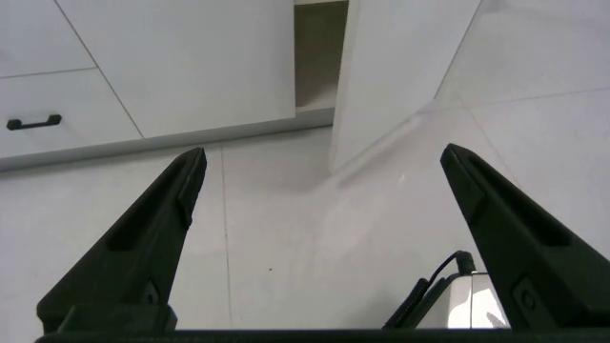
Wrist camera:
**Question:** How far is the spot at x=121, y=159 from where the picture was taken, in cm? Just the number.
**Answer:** 82.7

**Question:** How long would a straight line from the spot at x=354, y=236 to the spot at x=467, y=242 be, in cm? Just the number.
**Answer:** 26.2

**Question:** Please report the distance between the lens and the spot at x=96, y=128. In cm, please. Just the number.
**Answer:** 67.7

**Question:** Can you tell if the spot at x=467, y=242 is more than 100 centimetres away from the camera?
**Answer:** No.

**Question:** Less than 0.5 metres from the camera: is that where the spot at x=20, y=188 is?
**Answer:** No.

